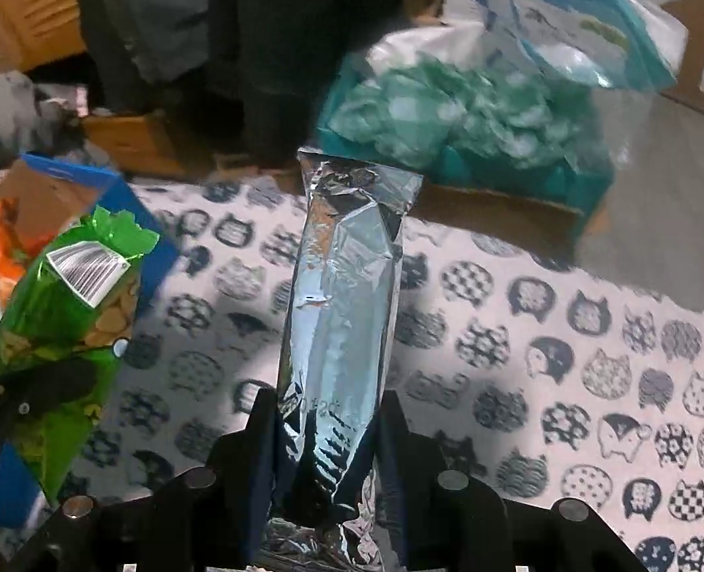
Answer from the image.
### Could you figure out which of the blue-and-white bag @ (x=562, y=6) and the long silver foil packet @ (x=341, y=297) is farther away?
the blue-and-white bag

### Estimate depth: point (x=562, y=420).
26.1 cm

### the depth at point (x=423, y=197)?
46.6 cm

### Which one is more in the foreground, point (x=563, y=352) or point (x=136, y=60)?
point (x=563, y=352)

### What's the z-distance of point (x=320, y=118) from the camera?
44.8 cm

